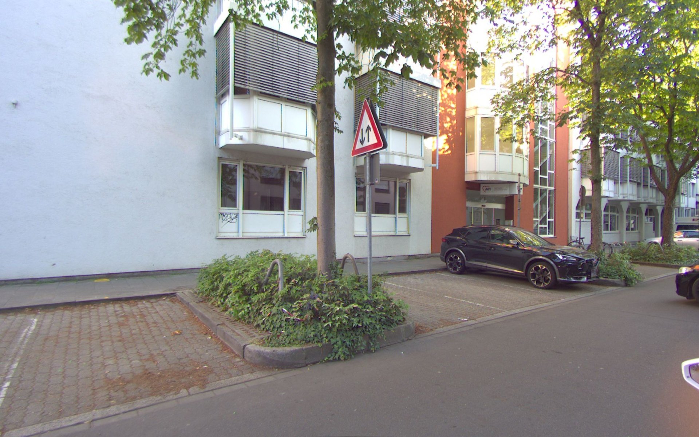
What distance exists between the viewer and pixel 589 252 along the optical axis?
9.07m

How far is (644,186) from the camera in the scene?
2832cm

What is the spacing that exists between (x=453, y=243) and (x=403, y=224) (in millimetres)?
3222

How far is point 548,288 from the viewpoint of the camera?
8726 mm

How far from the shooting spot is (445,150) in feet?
52.3

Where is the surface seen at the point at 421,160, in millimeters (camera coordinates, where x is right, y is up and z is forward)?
(2789, 2386, 14549)

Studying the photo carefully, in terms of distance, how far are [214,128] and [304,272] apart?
594cm

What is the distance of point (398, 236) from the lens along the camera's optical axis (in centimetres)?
1388

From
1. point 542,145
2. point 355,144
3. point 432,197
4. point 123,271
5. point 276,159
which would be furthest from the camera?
point 542,145

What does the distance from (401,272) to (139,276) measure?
22.3 ft

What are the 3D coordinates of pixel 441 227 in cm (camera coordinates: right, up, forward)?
(392, -24, 1581)

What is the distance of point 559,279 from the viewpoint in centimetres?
897

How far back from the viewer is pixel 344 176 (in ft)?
40.3

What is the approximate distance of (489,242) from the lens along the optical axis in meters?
10.4

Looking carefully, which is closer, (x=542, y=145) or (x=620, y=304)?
(x=620, y=304)

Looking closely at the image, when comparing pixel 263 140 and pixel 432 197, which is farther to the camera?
pixel 432 197

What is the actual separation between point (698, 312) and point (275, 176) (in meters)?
12.3

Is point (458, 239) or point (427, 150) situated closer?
point (458, 239)

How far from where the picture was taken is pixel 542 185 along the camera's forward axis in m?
21.5

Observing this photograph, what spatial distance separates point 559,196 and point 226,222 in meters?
20.8

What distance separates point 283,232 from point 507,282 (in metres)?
6.52

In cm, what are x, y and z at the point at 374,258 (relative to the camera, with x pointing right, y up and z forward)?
(82, -131, 1318)

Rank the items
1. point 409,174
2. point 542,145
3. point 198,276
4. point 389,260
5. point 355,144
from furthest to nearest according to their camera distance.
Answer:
point 542,145 → point 409,174 → point 389,260 → point 198,276 → point 355,144
